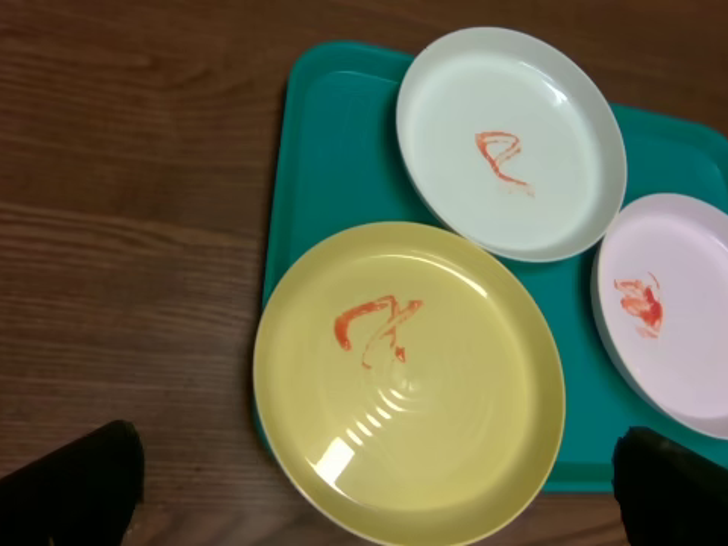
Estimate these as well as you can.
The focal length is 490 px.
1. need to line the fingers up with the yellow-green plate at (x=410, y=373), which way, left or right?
Right, I think.
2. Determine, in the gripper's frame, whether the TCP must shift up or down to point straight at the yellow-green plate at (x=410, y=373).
You'd move down.
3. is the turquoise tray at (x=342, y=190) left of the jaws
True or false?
true
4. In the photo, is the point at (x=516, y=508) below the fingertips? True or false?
True.
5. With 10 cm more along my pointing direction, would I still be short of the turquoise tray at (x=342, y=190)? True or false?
true
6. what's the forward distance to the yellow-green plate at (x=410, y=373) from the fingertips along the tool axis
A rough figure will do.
17 cm forward.
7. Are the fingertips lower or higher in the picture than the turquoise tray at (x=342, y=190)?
The fingertips are lower in the picture.
